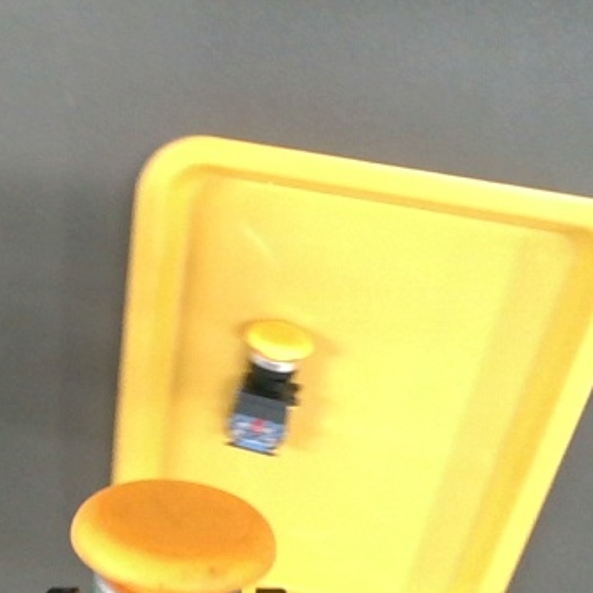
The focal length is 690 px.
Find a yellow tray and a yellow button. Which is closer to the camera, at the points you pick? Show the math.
Yellow tray: pixel (462, 302), depth ≈ 39.8 cm
Yellow button: pixel (178, 545), depth ≈ 12.3 cm
Depths: 12.3 < 39.8
Closer to the camera: yellow button
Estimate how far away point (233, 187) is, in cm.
39.3
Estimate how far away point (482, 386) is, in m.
0.42
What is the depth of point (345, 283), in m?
0.41
